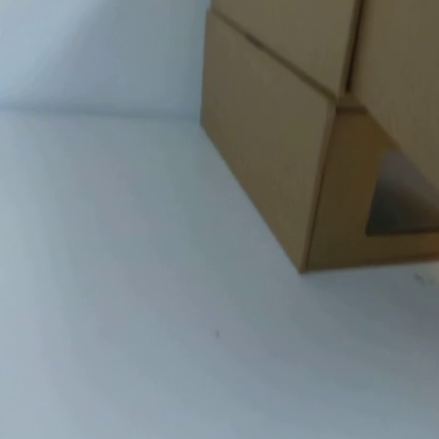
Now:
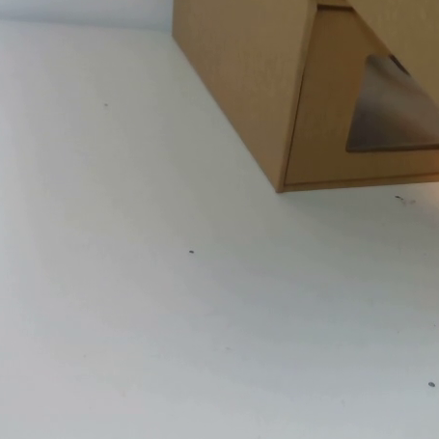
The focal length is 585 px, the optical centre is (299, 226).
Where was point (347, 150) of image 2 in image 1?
[367, 234]
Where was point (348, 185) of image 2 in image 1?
[366, 265]
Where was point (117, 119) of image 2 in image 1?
[152, 205]
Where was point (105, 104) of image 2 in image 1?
[142, 191]
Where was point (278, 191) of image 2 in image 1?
[301, 271]
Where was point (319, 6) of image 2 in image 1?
[338, 109]
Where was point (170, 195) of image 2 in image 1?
[202, 277]
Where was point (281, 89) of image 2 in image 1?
[303, 179]
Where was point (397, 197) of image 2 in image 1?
[411, 276]
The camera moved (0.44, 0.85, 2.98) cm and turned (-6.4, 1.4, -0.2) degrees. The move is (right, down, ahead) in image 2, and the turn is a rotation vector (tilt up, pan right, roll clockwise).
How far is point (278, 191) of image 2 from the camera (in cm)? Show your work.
Same point in image 1: (301, 271)
Lens distortion: small
With the camera's turn undone = (301, 271) rotated by (6.4, -1.4, 0.2) degrees = (287, 206)
Shift in y = 206 - 191 = 15 px
Pixels from centre = 206 - 226 = -20 px
Depth = (focal length * move down - pixels from centre * move ahead) / shift = (585 * 0.85 - (-20) * 2.98) / 15 = (497.25 - (-59.6)) / 15 = 556.85 / 15 = 37.1 cm
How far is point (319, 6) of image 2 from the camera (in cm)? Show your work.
Same point in image 1: (338, 109)
Lens distortion: small
With the camera's turn undone = (338, 109) rotated by (6.4, -1.4, 0.2) degrees = (325, 40)
Shift in y = 40 - 6 = 34 px
Pixels from centre = 40 - 226 = -186 px
Depth = (focal length * move down - pixels from centre * move ahead) / shift = (585 * 0.85 - (-186) * 2.98) / 34 = (497.25 - (-554.28)) / 34 = 1051.53 / 34 = 30.9 cm
